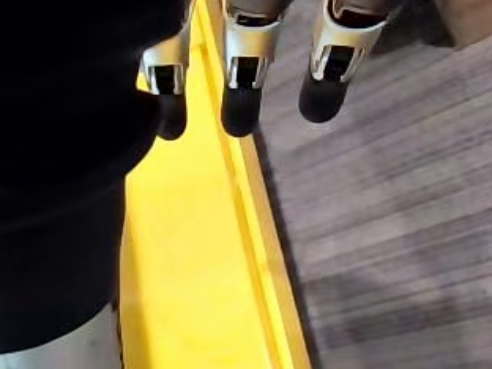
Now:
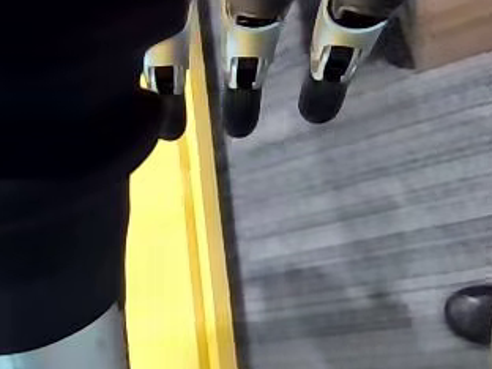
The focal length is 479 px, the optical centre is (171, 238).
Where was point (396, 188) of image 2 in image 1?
[454, 170]
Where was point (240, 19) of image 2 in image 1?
on the gripper
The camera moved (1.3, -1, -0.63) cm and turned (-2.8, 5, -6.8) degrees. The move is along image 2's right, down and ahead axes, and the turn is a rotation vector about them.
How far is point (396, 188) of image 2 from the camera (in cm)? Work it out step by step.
Same point in image 1: (454, 170)
Lens distortion: small
Corrected for the turn = (454, 170) rotated by (2.8, -5, 6.8) degrees = (409, 180)
Shift in x = 409 - 396 = 13 px
Pixels from centre = 409 - 171 = 238 px
Depth = (focal length * move right - pixels from centre * move ahead) / shift = (479 * 1.3 - 238 * (-0.63)) / 13 = (622.7 - (-149.94)) / 13 = 772.64 / 13 = 59.4 cm
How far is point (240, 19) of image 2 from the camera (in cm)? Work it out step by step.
Same point in image 1: it moves with the camera, so can't triangulate
Depth by eye: about 14.2 cm
